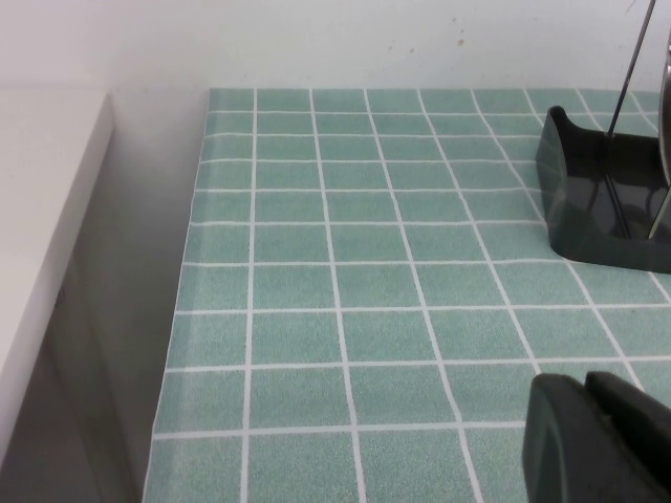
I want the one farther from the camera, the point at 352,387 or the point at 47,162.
the point at 47,162

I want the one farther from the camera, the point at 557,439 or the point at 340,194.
the point at 340,194

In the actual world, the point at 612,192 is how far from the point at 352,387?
roughly 29.3cm

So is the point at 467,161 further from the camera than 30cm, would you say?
yes

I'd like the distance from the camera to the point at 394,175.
roughly 48.9cm

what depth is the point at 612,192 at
roughly 49.3cm

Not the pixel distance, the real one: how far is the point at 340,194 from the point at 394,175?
roughly 5.2cm

